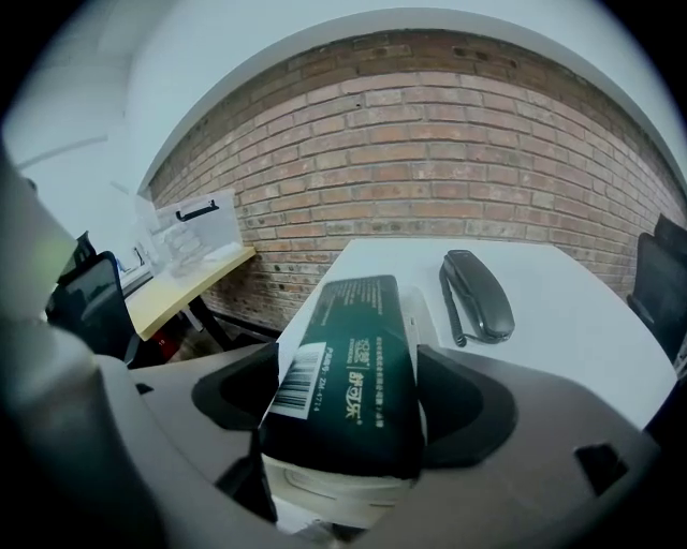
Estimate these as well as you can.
Distance from camera: which is greater, point x=446, y=235 or the black oblong case at x=480, y=293?
point x=446, y=235
What's the z-distance of point x=455, y=258 from the camera (millimetres)? Digits only.
255
Guess how far point x=419, y=318 is from the lens. In millimetres, please. Digits only.
222
Which lies at a shorter distance from the camera: point x=379, y=218 or point x=236, y=335?
point x=379, y=218
i need the depth for point x=338, y=164
In millimetres, please. Digits only.
476
